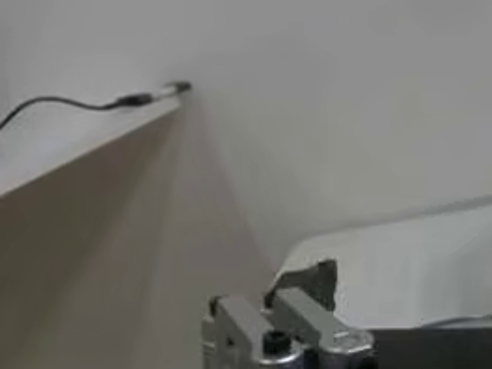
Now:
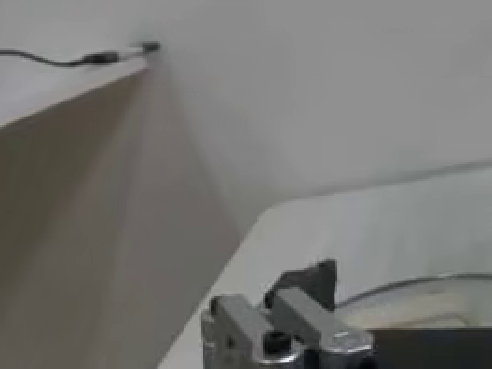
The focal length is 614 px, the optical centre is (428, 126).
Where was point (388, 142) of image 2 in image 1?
[417, 176]
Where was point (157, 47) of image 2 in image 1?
[188, 87]
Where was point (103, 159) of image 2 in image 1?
[137, 197]
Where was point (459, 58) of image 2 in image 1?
[486, 91]
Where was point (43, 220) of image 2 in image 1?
[80, 258]
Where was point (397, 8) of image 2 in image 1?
[424, 43]
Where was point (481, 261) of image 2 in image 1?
out of view
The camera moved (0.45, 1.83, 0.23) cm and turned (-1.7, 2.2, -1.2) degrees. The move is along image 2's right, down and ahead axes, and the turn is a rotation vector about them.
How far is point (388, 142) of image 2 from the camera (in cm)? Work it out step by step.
In image 1: (417, 176)
Lens distortion: small
With the camera's turn undone = (417, 176) rotated by (1.7, -2.2, 1.2) degrees = (393, 157)
Shift in y = 157 - 142 = 15 px
Pixels from centre = 157 - 126 = 31 px
Depth = (focal length × move down - pixels from centre × move ahead) / shift = (614 × 1.83 - 31 × 0.23) / 15 = (1123.62 - 7.13) / 15 = 1116.49 / 15 = 74.4 cm
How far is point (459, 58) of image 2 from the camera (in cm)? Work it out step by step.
In image 1: (486, 91)
Lens distortion: small
With the camera's turn undone = (486, 91) rotated by (1.7, -2.2, 1.2) degrees = (463, 74)
Shift in y = 74 - 58 = 16 px
Pixels from centre = 74 - 126 = -52 px
Depth = (focal length × move down - pixels from centre × move ahead) / shift = (614 × 1.83 - (-52) × 0.23) / 16 = (1123.62 - (-11.96)) / 16 = 1135.58 / 16 = 71.0 cm
